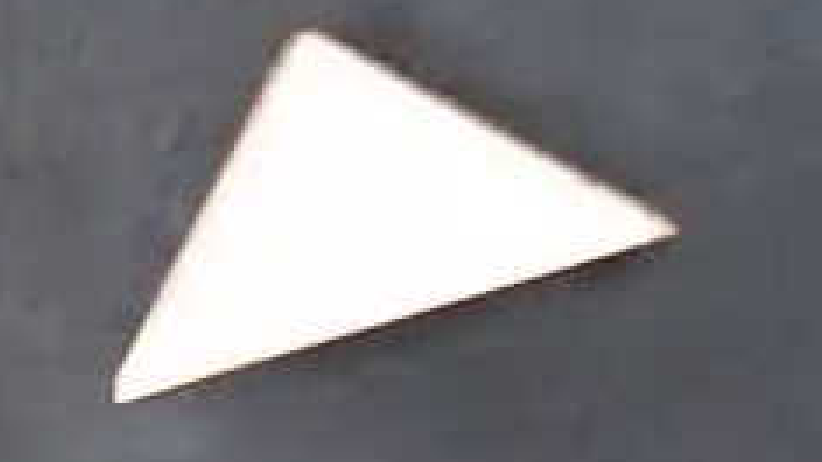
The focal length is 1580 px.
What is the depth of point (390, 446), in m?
0.15
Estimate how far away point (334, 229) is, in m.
0.14
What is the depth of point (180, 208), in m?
0.14
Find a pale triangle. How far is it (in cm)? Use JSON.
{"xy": [372, 239], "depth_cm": 14.3}
